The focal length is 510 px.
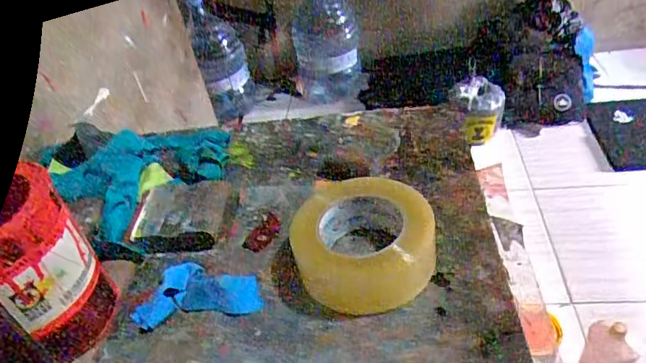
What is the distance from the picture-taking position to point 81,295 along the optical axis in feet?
1.31

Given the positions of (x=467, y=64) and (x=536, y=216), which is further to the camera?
(x=467, y=64)

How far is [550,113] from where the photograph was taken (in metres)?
1.71

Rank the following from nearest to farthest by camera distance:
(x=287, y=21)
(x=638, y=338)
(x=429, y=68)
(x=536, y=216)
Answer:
(x=638, y=338), (x=536, y=216), (x=429, y=68), (x=287, y=21)

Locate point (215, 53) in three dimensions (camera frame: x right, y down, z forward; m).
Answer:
(-0.366, -0.435, 1.724)

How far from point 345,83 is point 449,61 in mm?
579

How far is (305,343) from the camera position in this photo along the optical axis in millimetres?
425

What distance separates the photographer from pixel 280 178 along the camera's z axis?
60.6cm

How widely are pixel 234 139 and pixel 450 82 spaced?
3.590 ft

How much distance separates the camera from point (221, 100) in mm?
1898

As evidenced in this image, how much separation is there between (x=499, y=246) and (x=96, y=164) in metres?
0.46

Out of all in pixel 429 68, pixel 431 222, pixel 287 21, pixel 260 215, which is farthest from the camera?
pixel 287 21

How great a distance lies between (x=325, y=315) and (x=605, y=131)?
1.49m

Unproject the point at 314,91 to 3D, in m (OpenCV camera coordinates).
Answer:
(-0.033, -0.356, 2.000)

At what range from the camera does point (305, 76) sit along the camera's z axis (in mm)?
1906

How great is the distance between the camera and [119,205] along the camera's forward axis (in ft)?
1.86

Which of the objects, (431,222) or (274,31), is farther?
(274,31)

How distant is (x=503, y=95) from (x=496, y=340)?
1.32 m

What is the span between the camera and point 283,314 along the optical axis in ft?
1.48

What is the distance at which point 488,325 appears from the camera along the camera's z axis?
41.8 cm

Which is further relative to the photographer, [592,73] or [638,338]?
[592,73]

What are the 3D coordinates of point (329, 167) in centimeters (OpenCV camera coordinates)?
(0.7, -1.7, 60.6)

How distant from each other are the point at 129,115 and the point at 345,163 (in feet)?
1.61
